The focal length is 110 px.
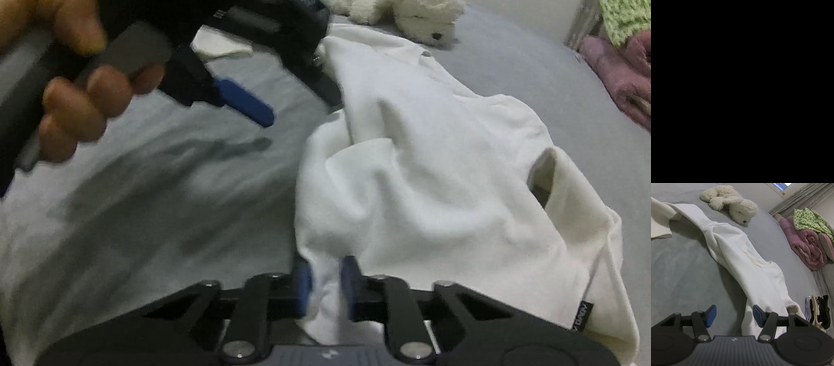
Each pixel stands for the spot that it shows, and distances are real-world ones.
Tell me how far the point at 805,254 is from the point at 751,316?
3.041ft

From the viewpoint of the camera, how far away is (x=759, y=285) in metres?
0.188

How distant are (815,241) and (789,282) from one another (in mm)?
673

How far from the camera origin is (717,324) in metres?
0.156

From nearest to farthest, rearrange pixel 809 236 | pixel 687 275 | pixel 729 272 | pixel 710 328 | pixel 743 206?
pixel 710 328
pixel 687 275
pixel 729 272
pixel 743 206
pixel 809 236

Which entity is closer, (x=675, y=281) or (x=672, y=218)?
(x=675, y=281)

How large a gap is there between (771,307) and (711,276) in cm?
12.6

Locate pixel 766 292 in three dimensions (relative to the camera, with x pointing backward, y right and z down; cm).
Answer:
(-19.1, 4.4, 3.3)

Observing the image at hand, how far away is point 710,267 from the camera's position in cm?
20.5

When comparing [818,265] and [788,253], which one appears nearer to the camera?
[788,253]

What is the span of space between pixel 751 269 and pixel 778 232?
757 millimetres

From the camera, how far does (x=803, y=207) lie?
5.327 feet

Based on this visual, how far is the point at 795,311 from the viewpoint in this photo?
24.8 cm

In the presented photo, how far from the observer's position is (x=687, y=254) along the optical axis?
183 mm

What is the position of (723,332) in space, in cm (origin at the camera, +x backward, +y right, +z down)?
(-15.3, -3.1, 9.6)

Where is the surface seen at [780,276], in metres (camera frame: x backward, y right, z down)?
(-0.353, 0.135, 0.005)

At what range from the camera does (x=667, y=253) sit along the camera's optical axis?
156 millimetres

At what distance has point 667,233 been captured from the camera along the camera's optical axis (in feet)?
0.553

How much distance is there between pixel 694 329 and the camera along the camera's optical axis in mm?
63

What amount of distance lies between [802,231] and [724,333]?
0.961 m

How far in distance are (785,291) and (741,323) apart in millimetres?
224

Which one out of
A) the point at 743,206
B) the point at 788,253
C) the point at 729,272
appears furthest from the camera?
the point at 788,253

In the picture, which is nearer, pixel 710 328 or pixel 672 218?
pixel 710 328
